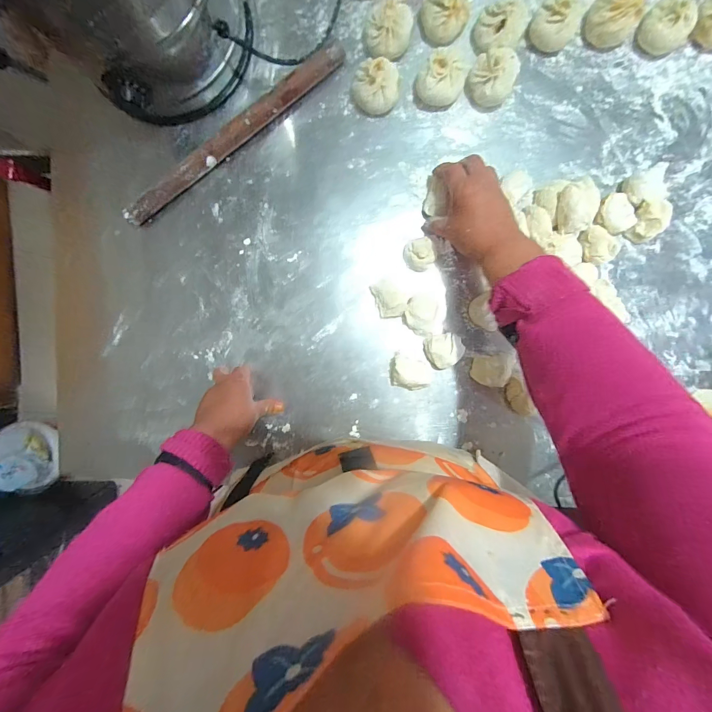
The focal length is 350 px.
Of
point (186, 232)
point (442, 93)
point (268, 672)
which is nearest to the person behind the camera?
point (268, 672)

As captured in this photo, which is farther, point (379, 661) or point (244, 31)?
point (244, 31)

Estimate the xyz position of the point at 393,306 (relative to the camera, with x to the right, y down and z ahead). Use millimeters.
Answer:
(53, -69, 496)

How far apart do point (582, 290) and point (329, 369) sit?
33.3cm

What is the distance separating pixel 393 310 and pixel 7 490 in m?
1.546

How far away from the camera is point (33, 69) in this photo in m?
0.386

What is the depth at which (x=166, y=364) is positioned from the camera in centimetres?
54.9

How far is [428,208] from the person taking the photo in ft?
1.613

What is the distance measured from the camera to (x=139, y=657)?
6.56 inches

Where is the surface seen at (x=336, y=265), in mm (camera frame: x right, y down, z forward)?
(-29, -132, 516)

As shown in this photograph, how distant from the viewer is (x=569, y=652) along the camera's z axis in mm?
150

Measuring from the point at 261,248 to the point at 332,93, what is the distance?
9.30 inches

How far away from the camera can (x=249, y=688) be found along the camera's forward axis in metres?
0.148

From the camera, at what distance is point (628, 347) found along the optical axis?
0.297 metres

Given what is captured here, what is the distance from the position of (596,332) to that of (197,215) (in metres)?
0.526

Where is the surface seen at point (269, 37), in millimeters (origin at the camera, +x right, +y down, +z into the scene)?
(-119, -438, 488)

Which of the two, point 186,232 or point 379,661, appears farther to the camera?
point 186,232

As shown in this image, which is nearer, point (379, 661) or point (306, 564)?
point (379, 661)

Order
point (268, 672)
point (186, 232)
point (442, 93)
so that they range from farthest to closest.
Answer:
point (186, 232), point (442, 93), point (268, 672)

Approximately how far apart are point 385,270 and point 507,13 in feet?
1.123

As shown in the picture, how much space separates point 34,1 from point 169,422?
1.632 feet

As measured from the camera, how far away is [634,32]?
1.517ft

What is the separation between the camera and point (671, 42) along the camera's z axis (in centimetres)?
45.2
